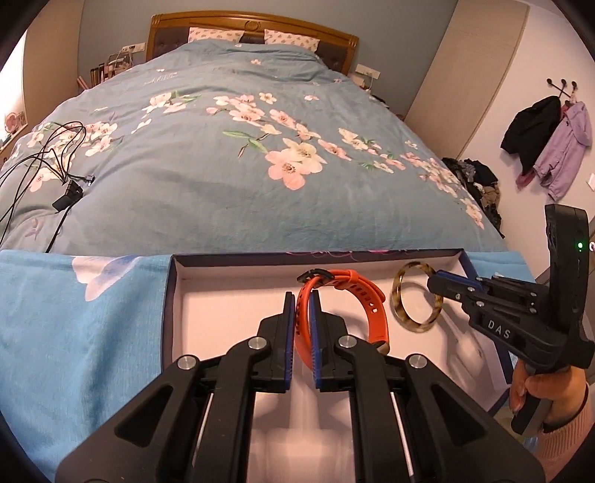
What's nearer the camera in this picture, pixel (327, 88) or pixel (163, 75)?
pixel (163, 75)

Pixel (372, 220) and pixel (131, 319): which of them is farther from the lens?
pixel (372, 220)

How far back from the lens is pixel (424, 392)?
4.6 cm

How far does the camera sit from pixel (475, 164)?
122.8 cm

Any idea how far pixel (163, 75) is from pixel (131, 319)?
97.1 cm

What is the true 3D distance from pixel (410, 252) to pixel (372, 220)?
18.8 cm

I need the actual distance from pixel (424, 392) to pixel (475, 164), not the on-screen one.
180.6 cm

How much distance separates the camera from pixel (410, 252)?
19.8 cm

